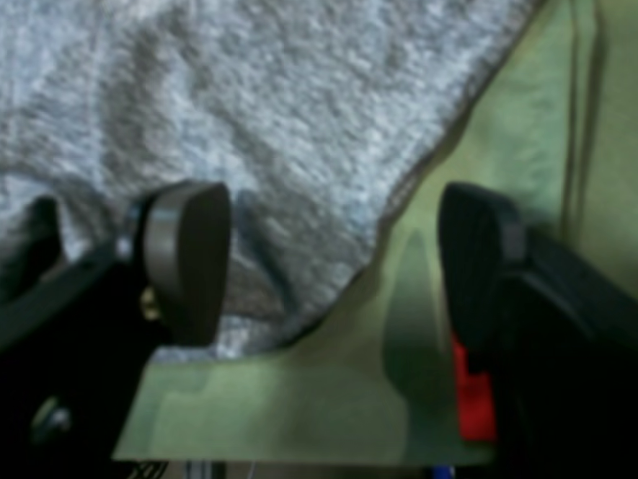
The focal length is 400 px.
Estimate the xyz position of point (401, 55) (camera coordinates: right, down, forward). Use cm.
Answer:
(2.7, -5.9, 12.5)

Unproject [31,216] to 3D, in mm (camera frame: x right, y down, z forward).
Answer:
(-86, -7, 121)

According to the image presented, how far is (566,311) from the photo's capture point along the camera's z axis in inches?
2.38

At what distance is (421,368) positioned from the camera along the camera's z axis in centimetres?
12.7

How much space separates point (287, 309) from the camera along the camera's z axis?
124mm

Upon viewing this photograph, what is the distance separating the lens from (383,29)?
0.124 metres

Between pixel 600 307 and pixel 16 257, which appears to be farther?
pixel 16 257

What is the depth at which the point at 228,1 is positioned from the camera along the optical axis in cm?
12.4

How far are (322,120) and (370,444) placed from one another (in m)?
0.103

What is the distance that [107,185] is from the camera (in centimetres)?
12.7

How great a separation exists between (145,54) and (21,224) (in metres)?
0.064

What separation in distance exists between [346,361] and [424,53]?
102mm

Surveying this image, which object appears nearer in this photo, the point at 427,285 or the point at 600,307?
the point at 600,307

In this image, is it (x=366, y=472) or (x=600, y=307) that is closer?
(x=600, y=307)

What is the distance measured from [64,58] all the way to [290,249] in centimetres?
9.1

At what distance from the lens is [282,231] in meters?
0.124

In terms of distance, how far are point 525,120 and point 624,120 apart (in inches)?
1.37

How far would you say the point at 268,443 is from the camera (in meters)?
0.123

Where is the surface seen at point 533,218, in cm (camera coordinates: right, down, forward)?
(6.7, -0.6, 12.1)

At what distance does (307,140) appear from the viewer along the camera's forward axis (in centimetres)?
12.7

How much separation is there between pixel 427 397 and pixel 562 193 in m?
0.077
